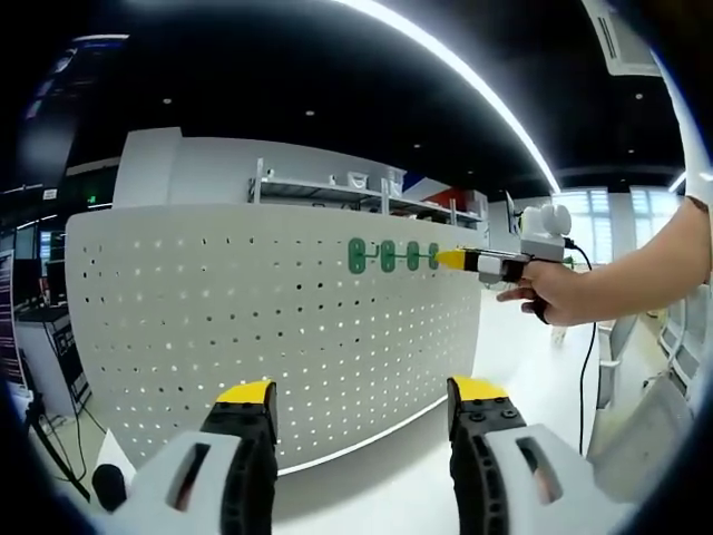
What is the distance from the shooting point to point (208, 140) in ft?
6.721

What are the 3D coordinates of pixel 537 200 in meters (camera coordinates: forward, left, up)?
(4.365, -4.349, 1.772)

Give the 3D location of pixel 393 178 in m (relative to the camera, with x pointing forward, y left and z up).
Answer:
(3.018, -0.462, 1.273)

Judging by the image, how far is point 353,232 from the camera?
0.291m

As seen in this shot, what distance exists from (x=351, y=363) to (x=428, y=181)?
4.611 metres

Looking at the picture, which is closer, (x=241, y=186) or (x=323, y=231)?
(x=323, y=231)

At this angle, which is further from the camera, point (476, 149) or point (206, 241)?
point (476, 149)

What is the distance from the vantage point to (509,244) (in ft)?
15.083

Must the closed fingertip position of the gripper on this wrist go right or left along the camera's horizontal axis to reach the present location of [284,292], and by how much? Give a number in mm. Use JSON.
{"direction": "left", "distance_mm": 79}

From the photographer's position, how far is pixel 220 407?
6.8 cm

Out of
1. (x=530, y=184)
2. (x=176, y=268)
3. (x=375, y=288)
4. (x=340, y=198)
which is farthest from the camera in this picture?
(x=530, y=184)

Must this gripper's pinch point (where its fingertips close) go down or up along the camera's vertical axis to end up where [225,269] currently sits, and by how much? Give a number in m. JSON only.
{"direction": "up", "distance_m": 0.054}

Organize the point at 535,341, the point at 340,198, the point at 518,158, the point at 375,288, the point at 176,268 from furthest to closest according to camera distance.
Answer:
the point at 518,158 > the point at 340,198 > the point at 535,341 > the point at 375,288 > the point at 176,268

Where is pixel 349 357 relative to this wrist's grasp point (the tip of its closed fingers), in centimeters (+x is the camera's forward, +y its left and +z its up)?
(17.3, 1.1, -6.1)

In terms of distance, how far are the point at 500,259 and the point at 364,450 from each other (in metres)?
0.358

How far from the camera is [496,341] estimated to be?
0.748m

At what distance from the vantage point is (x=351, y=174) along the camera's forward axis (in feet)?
8.792

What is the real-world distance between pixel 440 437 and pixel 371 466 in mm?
136

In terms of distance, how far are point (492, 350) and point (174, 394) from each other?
833mm

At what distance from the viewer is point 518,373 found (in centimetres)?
49.3

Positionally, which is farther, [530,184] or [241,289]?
[530,184]

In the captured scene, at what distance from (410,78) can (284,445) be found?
2711mm

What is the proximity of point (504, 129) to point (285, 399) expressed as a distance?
3791mm

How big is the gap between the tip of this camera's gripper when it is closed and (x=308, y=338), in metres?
0.154

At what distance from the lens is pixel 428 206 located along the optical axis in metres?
3.167

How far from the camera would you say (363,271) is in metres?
0.303

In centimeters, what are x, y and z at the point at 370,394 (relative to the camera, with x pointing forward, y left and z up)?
(32.3, -1.6, -18.3)
